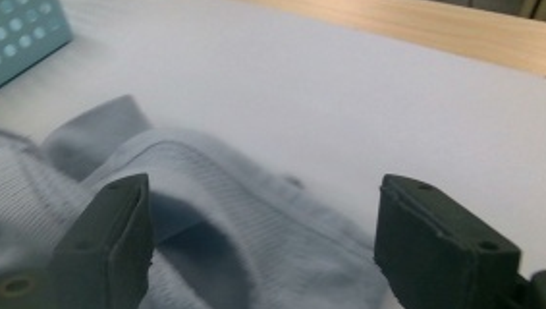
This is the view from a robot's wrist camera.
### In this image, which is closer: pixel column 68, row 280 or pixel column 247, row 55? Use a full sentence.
Of pixel column 247, row 55 and pixel column 68, row 280, the one nearer the lens is pixel column 68, row 280.

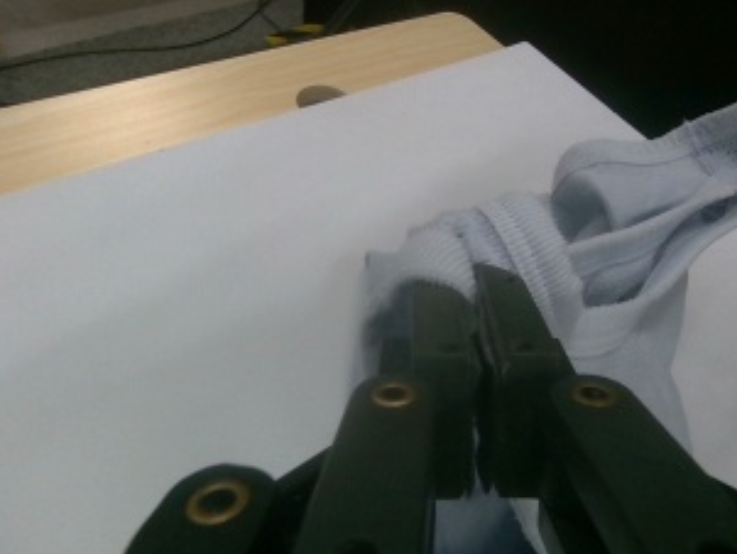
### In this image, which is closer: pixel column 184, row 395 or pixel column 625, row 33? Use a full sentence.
Of pixel column 625, row 33 and pixel column 184, row 395, the one nearer the lens is pixel column 184, row 395.

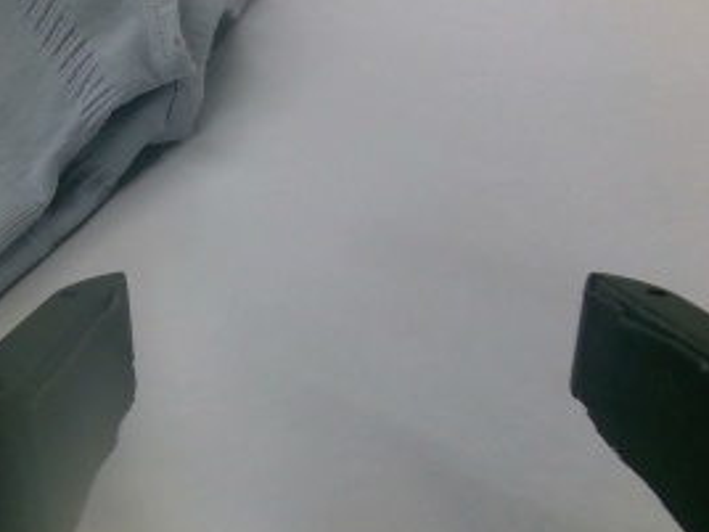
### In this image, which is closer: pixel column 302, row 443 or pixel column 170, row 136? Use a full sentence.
Of pixel column 170, row 136 and pixel column 302, row 443, the one nearer the lens is pixel column 302, row 443.

